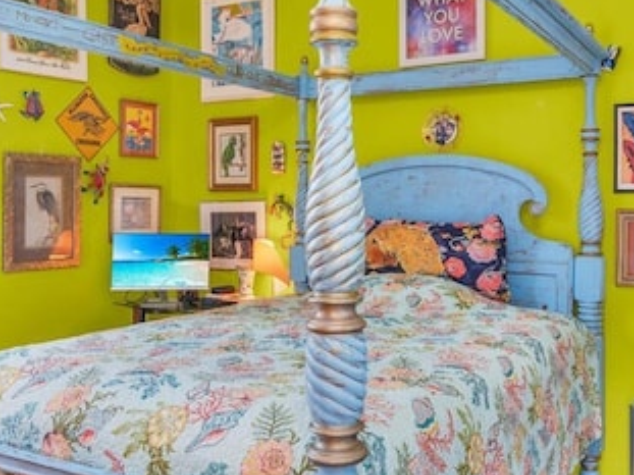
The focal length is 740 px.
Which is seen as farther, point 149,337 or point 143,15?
point 143,15

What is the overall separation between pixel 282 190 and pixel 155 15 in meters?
1.38

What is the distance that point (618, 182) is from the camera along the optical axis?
3.31 m

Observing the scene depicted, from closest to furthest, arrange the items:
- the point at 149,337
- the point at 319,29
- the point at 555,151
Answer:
the point at 319,29 → the point at 149,337 → the point at 555,151

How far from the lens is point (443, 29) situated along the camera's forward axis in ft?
12.4

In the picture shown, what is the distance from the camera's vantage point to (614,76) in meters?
3.32

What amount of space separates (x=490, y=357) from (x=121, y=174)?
113 inches

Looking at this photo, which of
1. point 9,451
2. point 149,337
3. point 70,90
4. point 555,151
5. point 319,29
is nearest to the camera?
point 319,29

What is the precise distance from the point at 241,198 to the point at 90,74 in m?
1.10

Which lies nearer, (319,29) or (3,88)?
(319,29)

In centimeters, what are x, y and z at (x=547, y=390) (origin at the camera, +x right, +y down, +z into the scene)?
(81, 53, 256)

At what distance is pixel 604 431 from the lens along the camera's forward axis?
3346mm

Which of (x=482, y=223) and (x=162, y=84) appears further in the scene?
(x=162, y=84)

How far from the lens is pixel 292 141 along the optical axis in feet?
14.3

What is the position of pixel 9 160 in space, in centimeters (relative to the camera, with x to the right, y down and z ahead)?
(-154, -39, 387)

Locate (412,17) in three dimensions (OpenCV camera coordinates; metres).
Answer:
(0.51, -1.16, 3.87)

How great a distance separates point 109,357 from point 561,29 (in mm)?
1922

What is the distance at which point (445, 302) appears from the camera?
310 centimetres

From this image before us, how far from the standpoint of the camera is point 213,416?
1692 millimetres

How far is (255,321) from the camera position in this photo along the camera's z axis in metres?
2.98

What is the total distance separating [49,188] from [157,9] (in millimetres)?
1370

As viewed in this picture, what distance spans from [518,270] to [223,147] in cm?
204

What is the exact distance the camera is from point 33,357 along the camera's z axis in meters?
2.23
